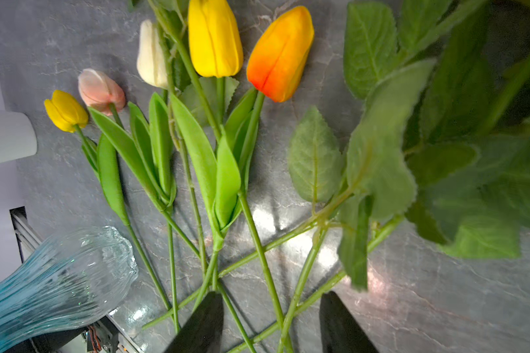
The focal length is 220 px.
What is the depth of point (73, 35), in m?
0.25
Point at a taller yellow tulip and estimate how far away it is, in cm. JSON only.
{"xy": [216, 51], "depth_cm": 13.1}
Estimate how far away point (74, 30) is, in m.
0.25
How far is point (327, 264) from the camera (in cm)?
16.4
